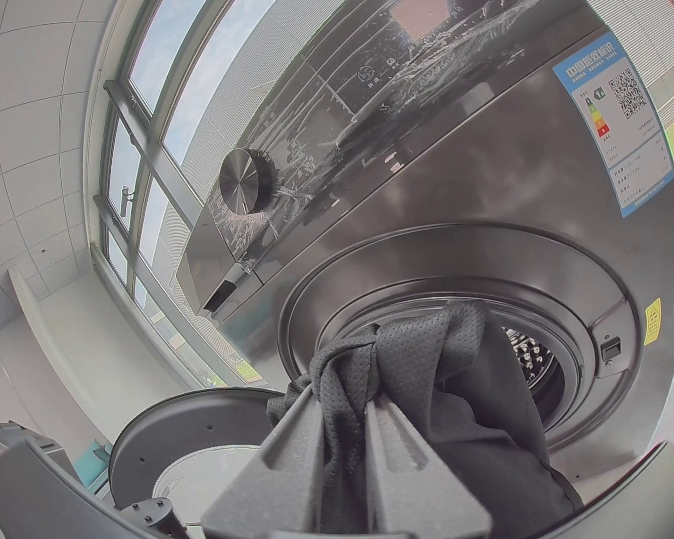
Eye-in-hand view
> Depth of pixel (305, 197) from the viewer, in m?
0.176 metres
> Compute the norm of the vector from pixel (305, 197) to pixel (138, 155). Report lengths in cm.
212.2 centimetres
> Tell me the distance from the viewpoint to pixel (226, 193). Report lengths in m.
0.198 metres
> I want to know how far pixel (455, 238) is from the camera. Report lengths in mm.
155 millimetres
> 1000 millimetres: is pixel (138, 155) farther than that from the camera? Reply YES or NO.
YES
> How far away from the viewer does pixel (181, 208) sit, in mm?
1246 millimetres
